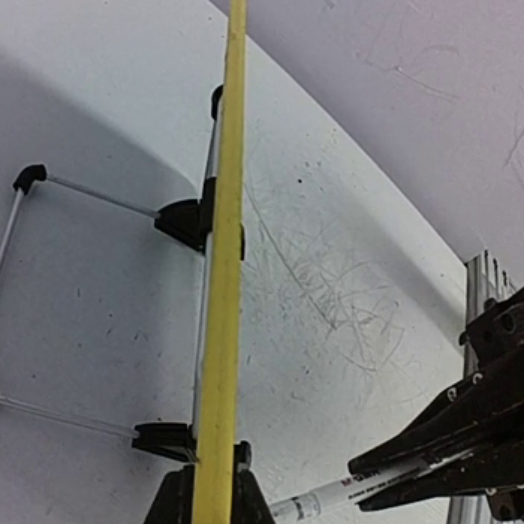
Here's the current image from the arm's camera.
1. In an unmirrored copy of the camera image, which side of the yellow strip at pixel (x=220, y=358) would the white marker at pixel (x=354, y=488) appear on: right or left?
Right
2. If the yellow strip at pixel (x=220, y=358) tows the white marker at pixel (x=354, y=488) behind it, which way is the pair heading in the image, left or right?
Left
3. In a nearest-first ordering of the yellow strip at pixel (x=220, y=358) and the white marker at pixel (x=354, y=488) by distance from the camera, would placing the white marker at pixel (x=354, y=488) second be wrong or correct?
Correct
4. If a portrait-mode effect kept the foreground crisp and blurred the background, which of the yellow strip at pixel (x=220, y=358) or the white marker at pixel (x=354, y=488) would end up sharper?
The yellow strip
